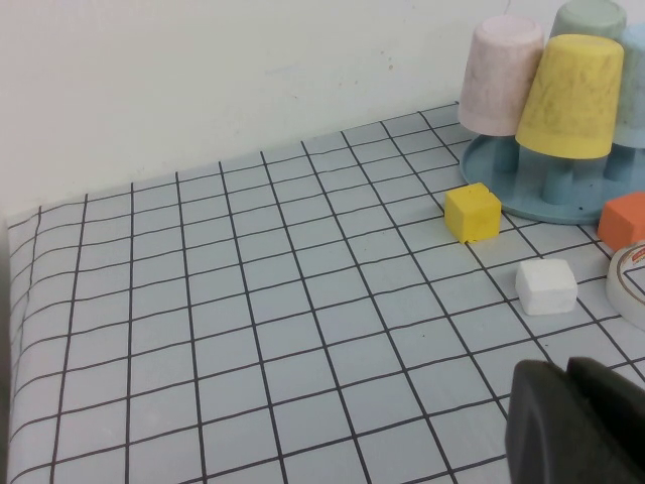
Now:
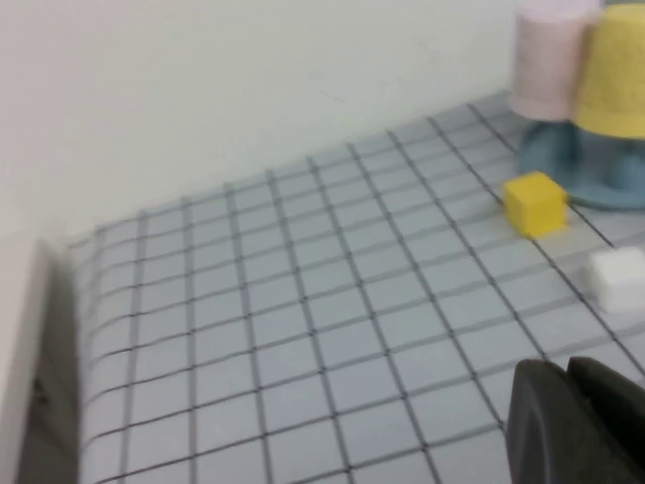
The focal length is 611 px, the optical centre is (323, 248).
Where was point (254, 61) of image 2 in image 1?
[210, 53]
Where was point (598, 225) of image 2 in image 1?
[529, 236]
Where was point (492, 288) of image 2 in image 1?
[427, 289]
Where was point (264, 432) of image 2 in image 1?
[200, 421]
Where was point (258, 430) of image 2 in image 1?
[196, 418]
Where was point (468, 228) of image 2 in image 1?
[409, 232]
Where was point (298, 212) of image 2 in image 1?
[247, 206]
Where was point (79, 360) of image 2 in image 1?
[14, 343]
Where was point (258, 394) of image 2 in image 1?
[196, 384]
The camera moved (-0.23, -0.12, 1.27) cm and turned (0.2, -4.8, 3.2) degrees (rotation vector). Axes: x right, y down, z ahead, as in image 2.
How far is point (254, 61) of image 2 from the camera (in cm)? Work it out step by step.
Match in image 1: (210, 53)
Lens distortion: small
Corrected for the turn = (210, 53) rotated by (-0.2, 4.8, -3.2) degrees = (252, 63)
Parallax in x = 252 - 254 = -2 px, too small to triangulate
Depth ≈ 63.4 cm
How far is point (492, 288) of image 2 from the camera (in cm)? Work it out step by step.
Match in image 1: (427, 289)
Lens distortion: small
Corrected for the turn = (427, 289) rotated by (-0.2, 4.8, -3.2) degrees = (483, 284)
Parallax in x = 483 - 492 = -9 px, too small to triangulate
Depth ≈ 47.2 cm
